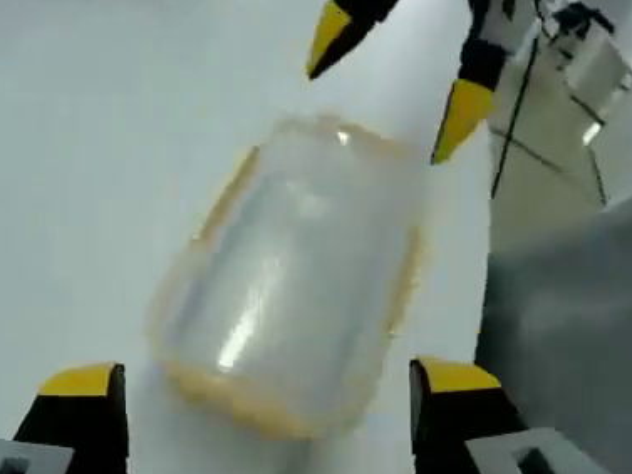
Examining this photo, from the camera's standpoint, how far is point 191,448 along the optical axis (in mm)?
178

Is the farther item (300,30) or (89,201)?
(300,30)

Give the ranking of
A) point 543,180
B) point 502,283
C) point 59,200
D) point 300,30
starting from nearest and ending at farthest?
1. point 59,200
2. point 502,283
3. point 300,30
4. point 543,180

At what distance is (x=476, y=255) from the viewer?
308mm

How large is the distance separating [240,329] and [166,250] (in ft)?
0.25

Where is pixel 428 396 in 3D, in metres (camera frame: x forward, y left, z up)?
(0.089, -0.032, -0.045)

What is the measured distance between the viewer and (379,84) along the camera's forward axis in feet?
1.28

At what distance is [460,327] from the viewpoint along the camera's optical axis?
0.27 metres

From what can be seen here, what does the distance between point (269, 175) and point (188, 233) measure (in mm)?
84

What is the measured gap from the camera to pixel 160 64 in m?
0.32

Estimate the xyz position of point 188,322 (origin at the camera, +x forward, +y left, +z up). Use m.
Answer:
(0.215, 0.080, -0.057)

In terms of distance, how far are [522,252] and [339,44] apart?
24.6 cm

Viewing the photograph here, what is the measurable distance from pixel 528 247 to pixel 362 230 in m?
0.16

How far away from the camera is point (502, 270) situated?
1.010 ft

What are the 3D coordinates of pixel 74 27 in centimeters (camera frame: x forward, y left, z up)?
(31.8, 30.3, 26.5)

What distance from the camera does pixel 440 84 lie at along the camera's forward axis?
433mm

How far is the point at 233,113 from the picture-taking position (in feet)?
1.01

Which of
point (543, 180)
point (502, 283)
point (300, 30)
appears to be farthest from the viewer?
point (543, 180)

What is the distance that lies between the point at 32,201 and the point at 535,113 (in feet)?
9.47

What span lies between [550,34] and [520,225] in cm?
343.2

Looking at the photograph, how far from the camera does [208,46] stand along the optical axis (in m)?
0.35

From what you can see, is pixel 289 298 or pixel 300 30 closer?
pixel 289 298

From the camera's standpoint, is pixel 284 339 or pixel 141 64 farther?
pixel 141 64
